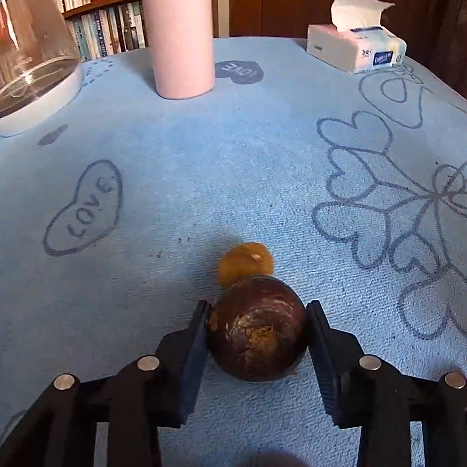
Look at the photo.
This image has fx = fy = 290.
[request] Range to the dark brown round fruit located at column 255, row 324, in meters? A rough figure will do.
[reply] approximately 0.10 m
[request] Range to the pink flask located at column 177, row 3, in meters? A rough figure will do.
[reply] approximately 0.18 m
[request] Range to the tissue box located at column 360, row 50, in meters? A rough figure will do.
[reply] approximately 0.29 m
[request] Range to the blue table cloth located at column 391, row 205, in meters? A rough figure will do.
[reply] approximately 0.18 m
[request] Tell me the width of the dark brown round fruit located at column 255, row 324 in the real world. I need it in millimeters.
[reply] approximately 36 mm
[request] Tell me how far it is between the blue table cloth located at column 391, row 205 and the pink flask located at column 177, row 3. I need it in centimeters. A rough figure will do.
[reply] approximately 24 cm
